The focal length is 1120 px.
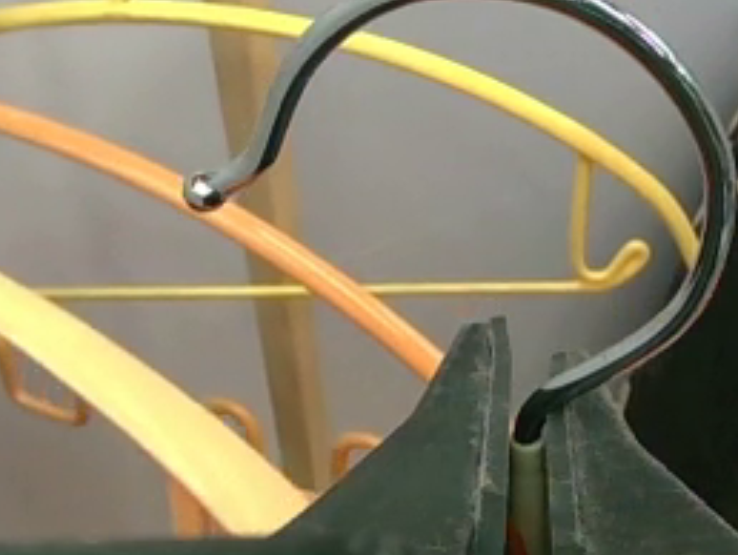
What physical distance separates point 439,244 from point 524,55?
0.136 meters

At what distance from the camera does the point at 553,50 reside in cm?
71.8

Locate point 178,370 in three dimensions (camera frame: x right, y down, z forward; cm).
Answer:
(-11.0, 5.5, 69.1)

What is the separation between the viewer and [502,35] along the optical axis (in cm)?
69.4

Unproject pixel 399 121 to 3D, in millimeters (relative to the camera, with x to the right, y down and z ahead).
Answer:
(20, -95, 685)

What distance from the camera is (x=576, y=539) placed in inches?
3.21

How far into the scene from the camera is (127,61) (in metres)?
0.588

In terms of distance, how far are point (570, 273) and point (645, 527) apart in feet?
2.455

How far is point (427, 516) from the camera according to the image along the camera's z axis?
0.087 m

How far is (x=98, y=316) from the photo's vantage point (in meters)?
0.651

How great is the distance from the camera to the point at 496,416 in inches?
4.43

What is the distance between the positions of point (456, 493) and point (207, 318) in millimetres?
599

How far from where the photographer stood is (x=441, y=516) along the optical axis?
0.286 feet

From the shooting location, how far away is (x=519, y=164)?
0.748 m

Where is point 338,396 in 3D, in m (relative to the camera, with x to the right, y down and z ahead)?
(-0.017, 0.078, 0.755)
